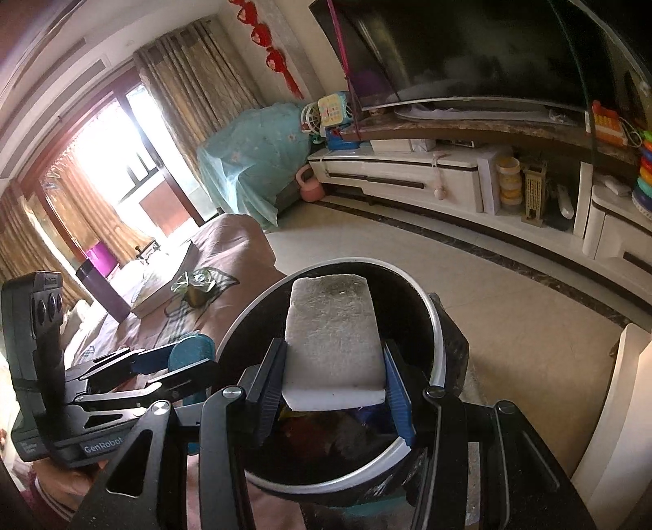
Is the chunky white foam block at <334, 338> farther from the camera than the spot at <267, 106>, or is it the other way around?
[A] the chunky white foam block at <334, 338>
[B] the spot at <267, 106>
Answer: B
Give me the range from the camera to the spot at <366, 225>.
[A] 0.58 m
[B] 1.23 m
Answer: B
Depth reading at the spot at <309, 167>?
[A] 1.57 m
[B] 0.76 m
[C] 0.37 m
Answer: A
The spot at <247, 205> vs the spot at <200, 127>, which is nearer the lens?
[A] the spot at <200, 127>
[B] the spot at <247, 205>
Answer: B
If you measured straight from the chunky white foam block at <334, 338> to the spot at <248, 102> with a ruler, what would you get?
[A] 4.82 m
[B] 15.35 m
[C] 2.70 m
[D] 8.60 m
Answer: C
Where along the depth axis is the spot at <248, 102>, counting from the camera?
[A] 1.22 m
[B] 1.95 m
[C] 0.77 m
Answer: B
